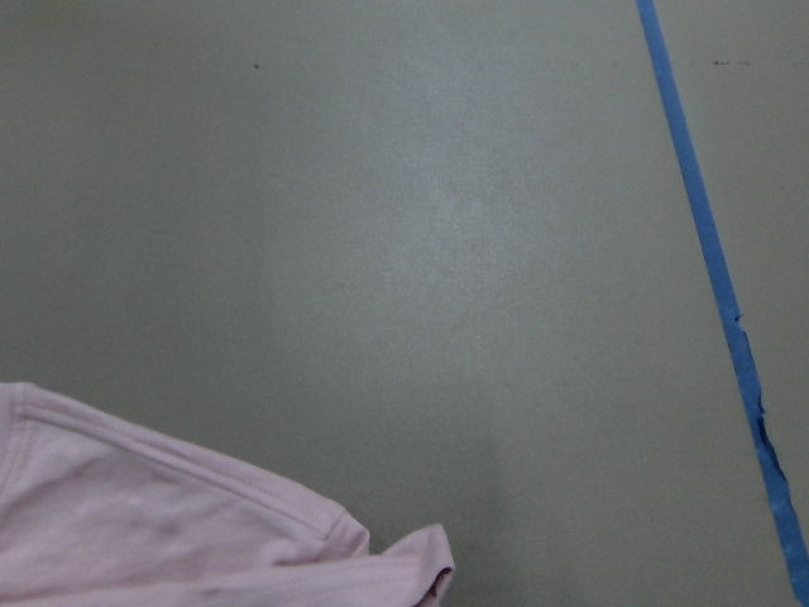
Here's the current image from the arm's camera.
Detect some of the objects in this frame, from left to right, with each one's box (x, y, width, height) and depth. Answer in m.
1. pink shirt: [0, 383, 454, 224]; 0.217 m
2. blue tape strip: [637, 0, 172, 607]; 0.288 m

